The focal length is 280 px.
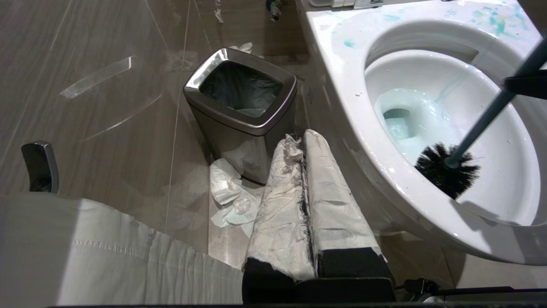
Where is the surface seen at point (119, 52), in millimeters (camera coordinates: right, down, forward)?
(-234, -155, 417)

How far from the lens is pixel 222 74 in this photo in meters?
0.744

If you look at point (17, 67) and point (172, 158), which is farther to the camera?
point (172, 158)

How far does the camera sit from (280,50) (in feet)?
3.636

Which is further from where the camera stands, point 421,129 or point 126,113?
point 421,129

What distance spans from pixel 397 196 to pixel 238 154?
1.538 feet

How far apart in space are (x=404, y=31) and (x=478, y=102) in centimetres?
22.0

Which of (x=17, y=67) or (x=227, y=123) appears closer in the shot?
(x=17, y=67)

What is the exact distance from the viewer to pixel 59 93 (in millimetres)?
285

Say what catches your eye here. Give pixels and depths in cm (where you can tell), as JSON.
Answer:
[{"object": "steel-rimmed square bin", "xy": [239, 111]}, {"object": "toilet bowl", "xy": [342, 86], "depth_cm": 47.9}, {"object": "toilet brush", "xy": [478, 128]}]

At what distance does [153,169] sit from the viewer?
1.602 feet

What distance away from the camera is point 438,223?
34.9cm

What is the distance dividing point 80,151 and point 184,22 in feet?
2.103

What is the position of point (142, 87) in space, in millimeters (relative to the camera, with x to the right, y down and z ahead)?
(-228, -116, 476)

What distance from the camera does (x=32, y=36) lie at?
0.260 m

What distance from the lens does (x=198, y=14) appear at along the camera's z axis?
3.299 feet

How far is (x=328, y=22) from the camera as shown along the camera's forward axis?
1.840 ft

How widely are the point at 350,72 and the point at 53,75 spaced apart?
422 mm
